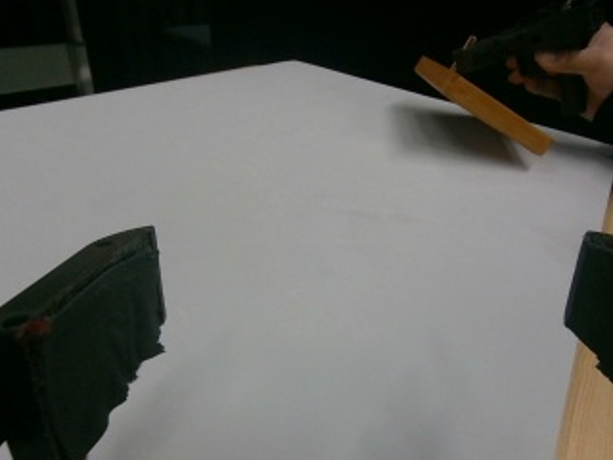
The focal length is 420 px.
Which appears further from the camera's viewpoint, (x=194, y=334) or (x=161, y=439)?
(x=194, y=334)

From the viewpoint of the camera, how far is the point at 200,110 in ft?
1.50

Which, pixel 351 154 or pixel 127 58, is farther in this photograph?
pixel 127 58

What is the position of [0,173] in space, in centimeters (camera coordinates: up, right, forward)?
(4.1, -22.1, 30.9)

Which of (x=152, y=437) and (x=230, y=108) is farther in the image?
(x=230, y=108)

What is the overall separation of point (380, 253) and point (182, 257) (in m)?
0.12

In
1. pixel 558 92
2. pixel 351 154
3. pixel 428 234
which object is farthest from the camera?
pixel 558 92

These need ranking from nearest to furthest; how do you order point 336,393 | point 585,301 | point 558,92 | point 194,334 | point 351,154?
point 585,301 → point 336,393 → point 194,334 → point 351,154 → point 558,92

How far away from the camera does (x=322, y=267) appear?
0.25m

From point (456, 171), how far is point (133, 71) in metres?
1.94

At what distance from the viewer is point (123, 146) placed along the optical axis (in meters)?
0.36

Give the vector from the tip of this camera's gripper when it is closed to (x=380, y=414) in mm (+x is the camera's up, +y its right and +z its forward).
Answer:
(-69, 15, 56)

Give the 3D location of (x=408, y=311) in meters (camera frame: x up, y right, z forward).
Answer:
(-0.044, 0.055, 0.222)

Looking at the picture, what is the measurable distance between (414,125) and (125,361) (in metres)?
0.46

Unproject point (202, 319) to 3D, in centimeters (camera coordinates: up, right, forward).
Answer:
(-4.4, -5.1, 20.7)

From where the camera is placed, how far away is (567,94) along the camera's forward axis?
43.0cm

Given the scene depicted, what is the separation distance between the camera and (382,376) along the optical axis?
18.5 centimetres

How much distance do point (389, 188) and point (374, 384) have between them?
0.19m

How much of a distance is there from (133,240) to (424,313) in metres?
0.18

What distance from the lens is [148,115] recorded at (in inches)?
16.90

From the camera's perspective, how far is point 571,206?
34.2 centimetres

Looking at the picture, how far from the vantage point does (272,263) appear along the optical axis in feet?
0.81

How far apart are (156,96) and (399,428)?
448 millimetres

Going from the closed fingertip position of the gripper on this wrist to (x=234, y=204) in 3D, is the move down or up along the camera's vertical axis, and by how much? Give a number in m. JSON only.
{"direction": "up", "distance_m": 0.026}

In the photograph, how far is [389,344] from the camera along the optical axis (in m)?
0.20

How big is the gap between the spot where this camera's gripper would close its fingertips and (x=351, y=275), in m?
0.13

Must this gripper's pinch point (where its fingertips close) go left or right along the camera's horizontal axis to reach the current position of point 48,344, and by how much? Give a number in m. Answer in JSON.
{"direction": "left", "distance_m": 0.051}
